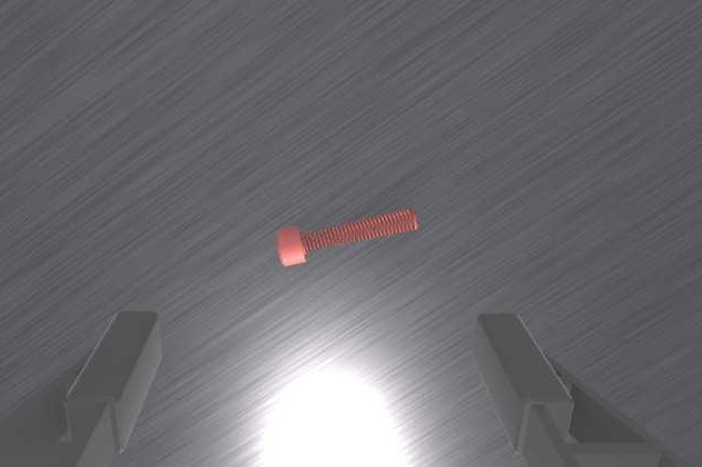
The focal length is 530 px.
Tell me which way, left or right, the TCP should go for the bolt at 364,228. right
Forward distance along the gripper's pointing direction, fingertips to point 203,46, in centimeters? 7.4 cm
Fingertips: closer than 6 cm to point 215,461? nope
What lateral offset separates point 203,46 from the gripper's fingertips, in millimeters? left 35 mm
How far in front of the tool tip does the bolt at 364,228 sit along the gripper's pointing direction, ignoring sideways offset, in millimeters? 69 mm
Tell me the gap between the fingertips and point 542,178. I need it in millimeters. 115 mm
